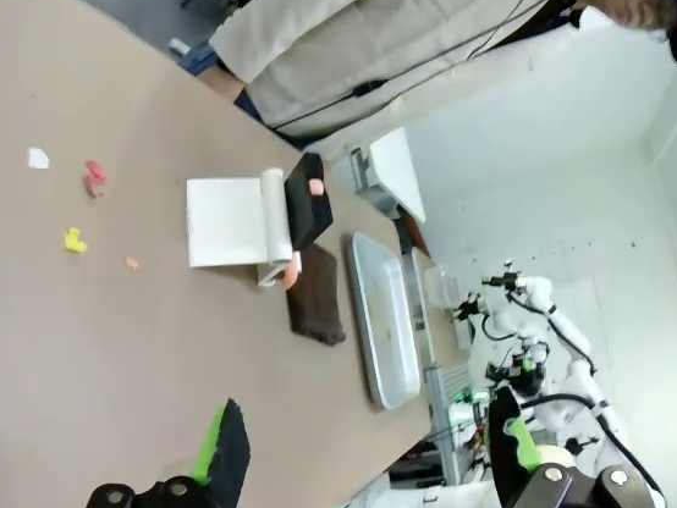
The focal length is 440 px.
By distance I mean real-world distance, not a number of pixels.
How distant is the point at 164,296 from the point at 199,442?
14.9cm

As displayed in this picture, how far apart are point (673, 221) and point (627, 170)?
65.3 centimetres

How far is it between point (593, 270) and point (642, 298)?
529mm

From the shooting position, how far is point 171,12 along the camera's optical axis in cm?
193.8

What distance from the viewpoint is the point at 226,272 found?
511mm

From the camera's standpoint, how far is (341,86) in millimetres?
750

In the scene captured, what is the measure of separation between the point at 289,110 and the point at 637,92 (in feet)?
10.51

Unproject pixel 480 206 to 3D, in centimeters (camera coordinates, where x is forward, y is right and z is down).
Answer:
(410.6, 136.7, -45.5)

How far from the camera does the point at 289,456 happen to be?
524 millimetres

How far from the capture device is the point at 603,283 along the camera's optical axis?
3431 mm

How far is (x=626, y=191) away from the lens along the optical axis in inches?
135.15

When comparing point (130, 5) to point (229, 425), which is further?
point (130, 5)

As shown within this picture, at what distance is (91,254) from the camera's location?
338 millimetres

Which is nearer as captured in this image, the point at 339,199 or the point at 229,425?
the point at 229,425

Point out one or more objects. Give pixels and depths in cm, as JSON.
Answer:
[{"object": "table", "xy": [39, 331], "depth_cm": 27.4}, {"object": "crumbs", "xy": [76, 239], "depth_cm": 32.6}, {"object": "roller", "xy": [274, 220], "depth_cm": 48.0}]

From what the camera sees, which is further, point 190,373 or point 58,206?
point 190,373

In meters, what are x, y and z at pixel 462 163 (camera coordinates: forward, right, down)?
(3.907, 1.136, -0.835)

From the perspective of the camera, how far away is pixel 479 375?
10.205 feet
